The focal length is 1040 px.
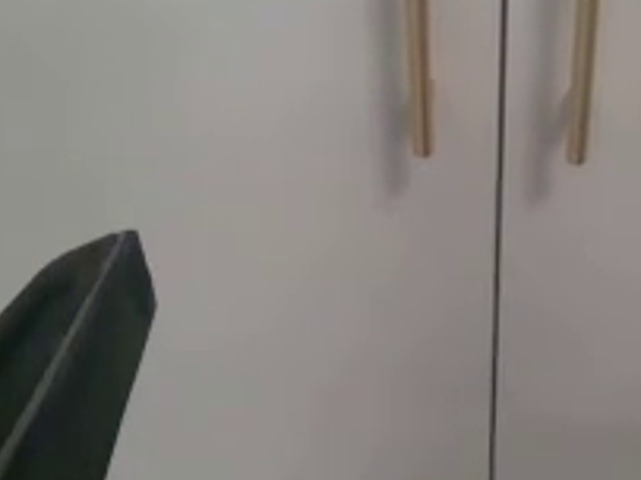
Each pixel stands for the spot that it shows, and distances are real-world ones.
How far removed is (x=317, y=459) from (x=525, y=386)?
0.170 metres

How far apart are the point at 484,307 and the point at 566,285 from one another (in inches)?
2.05

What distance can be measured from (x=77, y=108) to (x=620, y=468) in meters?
0.427

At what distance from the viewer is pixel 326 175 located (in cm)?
56.6

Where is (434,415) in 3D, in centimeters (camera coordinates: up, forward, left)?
(-11.8, 68.5, -7.6)

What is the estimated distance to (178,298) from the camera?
649 mm

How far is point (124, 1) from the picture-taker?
51.9 centimetres

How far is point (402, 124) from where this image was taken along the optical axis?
53.5 centimetres

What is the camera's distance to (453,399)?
0.672 metres

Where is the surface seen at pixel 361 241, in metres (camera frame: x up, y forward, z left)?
(-0.001, 0.592, -0.023)

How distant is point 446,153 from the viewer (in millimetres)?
542

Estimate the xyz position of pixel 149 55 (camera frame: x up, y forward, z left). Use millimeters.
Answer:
(92, 537, 85)

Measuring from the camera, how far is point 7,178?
60.8 centimetres

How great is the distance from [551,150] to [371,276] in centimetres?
13.9

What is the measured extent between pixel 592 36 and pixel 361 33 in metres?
0.113

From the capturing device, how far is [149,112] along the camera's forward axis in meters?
0.558

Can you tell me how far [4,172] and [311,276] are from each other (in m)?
0.181

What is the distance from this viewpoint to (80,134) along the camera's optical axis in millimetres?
576
